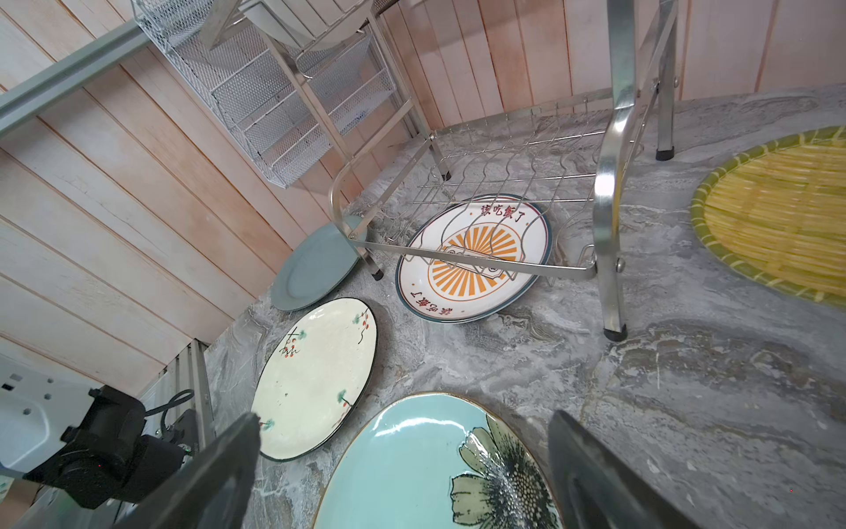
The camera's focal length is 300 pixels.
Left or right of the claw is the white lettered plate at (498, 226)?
right
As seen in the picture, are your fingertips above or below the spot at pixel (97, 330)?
below
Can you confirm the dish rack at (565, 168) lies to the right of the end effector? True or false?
true
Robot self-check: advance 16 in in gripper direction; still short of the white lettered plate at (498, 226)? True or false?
false
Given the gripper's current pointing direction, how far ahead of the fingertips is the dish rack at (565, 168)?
37.3 cm
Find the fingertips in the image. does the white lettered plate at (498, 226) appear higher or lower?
higher
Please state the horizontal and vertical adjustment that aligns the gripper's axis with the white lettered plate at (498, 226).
12.5 cm to the right; 5.6 cm down
